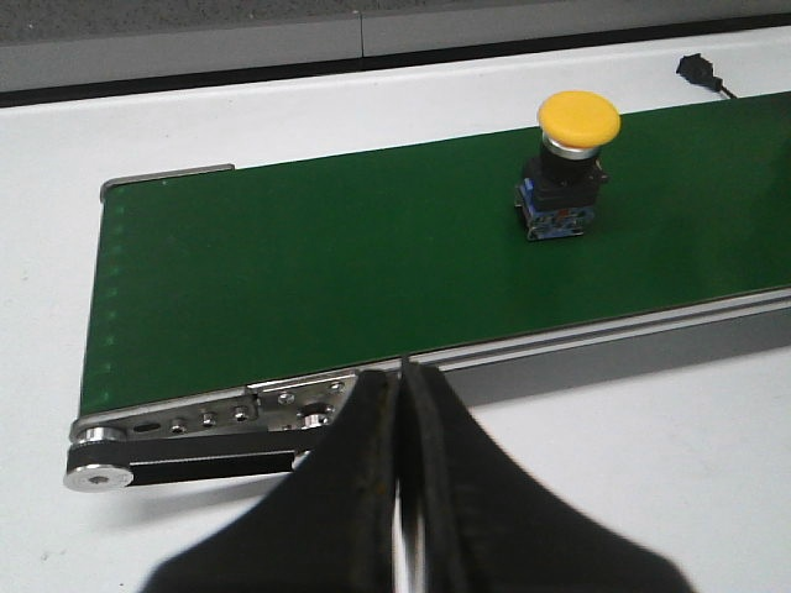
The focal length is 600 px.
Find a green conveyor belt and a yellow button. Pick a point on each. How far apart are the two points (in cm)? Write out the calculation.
Green conveyor belt: pixel (309, 266), depth ≈ 32.6 cm
Yellow button: pixel (577, 117), depth ≈ 28.2 cm
Offset in the image plane ≈ 14.8 cm
Depth offset = 32.6 - 28.2 = 4.4 cm
Straight-line distance = sqrt(offset in the image plane^2 + depth offset^2) = sqrt(14.8^2 + 4.4^2) = 15.4 cm
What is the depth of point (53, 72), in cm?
50.7
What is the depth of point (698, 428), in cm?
34.3
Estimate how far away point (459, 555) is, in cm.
6.1
